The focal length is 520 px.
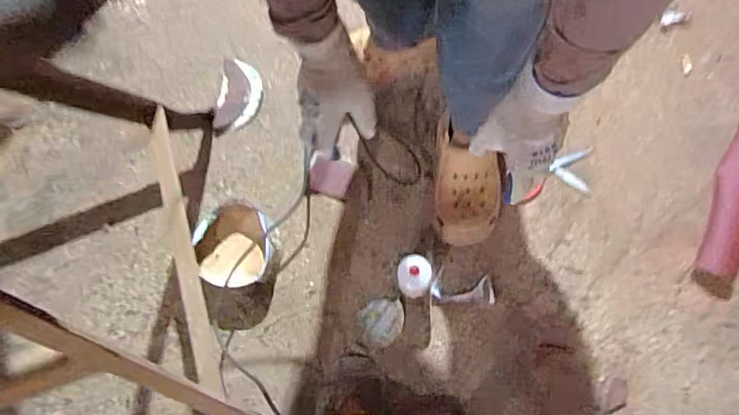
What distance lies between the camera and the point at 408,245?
2.967 feet

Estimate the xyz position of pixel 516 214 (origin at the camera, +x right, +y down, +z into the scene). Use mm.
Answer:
(257, 12, 908)

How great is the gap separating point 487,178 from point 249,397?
53.2 centimetres

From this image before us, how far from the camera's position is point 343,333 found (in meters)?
0.87

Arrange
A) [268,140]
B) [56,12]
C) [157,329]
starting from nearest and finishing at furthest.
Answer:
[56,12] < [157,329] < [268,140]

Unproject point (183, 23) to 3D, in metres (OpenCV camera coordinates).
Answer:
(-0.390, -0.389, 1.090)

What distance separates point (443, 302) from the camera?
87.7cm

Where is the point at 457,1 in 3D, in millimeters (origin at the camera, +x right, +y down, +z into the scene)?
(108, -255, 640)

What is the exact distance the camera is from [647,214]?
904mm

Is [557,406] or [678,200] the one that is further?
[678,200]

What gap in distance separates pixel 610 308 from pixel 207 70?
88.0 cm

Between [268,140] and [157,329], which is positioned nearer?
[157,329]

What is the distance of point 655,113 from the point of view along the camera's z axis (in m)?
0.96

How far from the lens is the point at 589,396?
32.10 inches

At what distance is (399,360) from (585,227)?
0.40 meters

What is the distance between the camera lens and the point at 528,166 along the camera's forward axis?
539 millimetres

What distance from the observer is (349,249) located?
91.9cm

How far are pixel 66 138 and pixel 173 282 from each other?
1.321 feet

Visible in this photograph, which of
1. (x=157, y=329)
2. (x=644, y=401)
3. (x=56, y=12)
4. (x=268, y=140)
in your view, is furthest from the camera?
(x=268, y=140)

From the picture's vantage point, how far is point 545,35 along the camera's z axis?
428 millimetres

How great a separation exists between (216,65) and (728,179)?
97.9 cm

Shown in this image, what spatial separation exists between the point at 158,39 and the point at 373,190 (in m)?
0.57

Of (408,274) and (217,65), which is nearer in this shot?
(408,274)
